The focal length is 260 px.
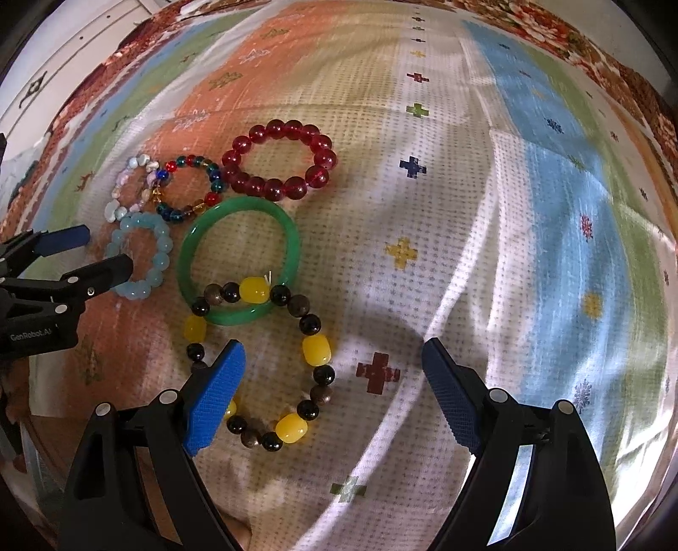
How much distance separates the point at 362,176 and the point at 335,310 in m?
0.076

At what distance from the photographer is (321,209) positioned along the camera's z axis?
13.5cm

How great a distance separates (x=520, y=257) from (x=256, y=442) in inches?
6.52

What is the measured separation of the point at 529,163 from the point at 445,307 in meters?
0.129

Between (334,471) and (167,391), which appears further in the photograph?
(334,471)

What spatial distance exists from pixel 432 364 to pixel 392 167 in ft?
0.356

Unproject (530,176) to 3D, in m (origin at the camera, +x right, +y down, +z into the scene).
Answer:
(0.132, -0.069, 0.133)

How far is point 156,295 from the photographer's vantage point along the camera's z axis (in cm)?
12.8

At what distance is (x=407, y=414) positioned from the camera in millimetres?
102

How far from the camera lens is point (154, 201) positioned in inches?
5.87

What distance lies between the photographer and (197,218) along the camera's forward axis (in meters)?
0.142

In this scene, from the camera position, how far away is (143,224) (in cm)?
14.3

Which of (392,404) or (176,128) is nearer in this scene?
(392,404)

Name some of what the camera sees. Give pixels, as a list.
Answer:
- yellow-and-black bracelet [262, 360]

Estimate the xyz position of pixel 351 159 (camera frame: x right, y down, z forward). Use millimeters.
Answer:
(8, -71, 144)

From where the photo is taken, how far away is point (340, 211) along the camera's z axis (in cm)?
13.4

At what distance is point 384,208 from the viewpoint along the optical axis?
0.434ft

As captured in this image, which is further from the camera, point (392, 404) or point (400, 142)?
point (400, 142)
